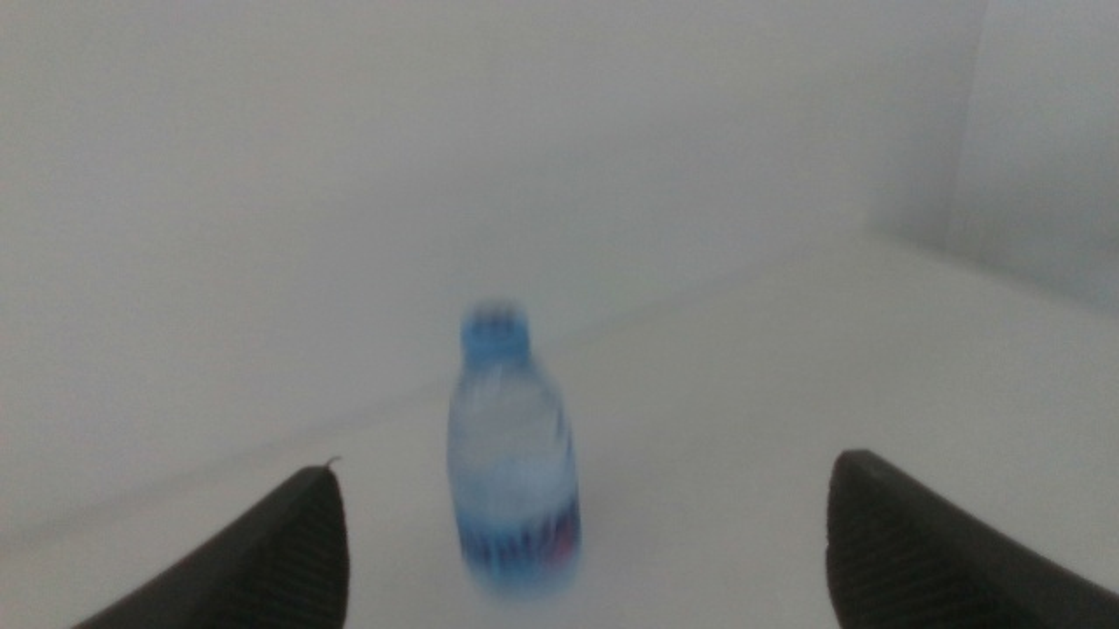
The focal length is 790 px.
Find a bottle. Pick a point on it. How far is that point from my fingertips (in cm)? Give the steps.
Where the fingertips would meet: at (586, 521), depth: about 11.9 cm
Bottle: at (502, 535), depth: about 38.3 cm
Ahead = object depth - fingertip depth = 38.3 - 11.9 = 26.4 cm
Right of the fingertips: about -3.2 cm
Down from the fingertips: about 7.6 cm
Total distance = sqrt(ahead^2 + right^2 + down^2) = sqrt(26.4^2 + (-3.2)^2 + 7.6^2) = 27.7 cm
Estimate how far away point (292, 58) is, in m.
0.47
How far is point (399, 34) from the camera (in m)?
0.50
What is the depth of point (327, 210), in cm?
51.7
